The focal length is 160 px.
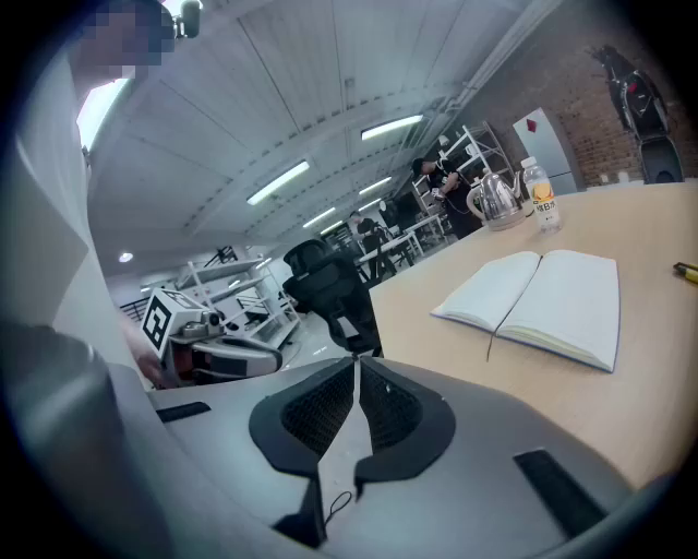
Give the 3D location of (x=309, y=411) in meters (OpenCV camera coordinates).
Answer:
(-0.022, 0.064, 0.065)

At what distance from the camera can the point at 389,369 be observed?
8.5 cm

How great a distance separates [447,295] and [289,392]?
1.403ft

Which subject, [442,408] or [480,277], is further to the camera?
[480,277]

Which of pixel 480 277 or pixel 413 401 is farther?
pixel 480 277

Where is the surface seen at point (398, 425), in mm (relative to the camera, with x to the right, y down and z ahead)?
(22, 73, 65)

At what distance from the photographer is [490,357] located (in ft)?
0.574

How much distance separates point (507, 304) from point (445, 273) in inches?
12.29

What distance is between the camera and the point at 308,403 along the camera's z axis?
65 mm

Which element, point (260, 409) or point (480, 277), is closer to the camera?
point (260, 409)

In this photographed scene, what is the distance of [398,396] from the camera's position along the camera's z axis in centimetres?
6.8

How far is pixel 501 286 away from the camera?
0.867ft

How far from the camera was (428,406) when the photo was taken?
2.13 inches

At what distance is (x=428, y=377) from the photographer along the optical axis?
2.90 inches

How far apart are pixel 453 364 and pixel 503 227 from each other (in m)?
0.575

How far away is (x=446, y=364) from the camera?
218mm
